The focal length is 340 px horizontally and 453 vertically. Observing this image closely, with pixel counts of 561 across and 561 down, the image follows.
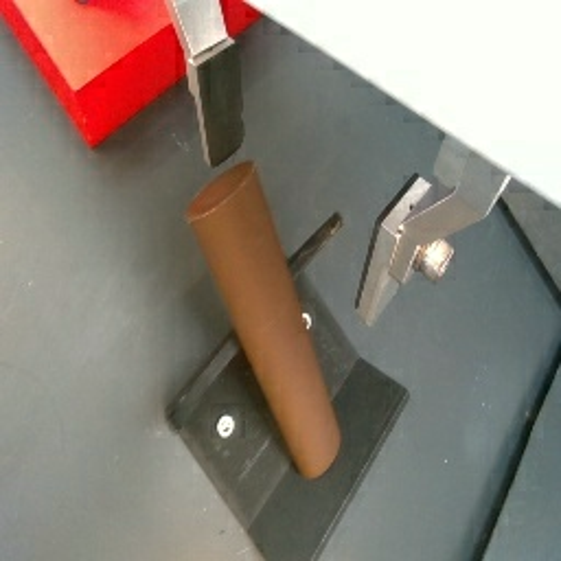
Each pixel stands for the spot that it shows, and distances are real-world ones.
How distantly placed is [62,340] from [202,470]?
104mm

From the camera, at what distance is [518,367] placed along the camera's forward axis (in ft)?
1.033

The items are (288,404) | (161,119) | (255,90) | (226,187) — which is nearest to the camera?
(226,187)

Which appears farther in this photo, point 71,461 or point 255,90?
point 255,90

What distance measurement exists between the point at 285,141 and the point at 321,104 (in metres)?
0.046

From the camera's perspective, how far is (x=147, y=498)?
0.204 metres

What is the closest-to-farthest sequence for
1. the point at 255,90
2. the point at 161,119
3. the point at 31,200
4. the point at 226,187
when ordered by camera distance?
the point at 226,187, the point at 31,200, the point at 161,119, the point at 255,90

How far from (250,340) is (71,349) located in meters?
0.120

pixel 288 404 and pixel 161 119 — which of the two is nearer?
pixel 288 404

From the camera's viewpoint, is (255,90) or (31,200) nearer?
(31,200)

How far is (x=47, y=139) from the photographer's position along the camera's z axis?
220mm

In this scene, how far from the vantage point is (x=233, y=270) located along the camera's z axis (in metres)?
0.143

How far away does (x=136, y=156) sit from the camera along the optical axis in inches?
9.31

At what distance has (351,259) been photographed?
0.277 metres

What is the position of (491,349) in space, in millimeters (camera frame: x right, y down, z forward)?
(198, 47, 308)

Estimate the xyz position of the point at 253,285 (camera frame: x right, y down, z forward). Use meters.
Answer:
(-0.009, 0.002, 0.148)

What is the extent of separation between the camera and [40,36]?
0.594ft

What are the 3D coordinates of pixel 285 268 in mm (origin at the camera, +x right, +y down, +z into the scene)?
(6, -4, 163)

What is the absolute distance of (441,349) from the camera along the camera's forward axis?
291 millimetres

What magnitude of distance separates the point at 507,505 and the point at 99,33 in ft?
1.249

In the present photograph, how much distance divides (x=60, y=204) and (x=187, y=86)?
0.361 ft

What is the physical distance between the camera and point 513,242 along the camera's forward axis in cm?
34.0

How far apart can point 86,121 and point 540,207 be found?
15.32 inches
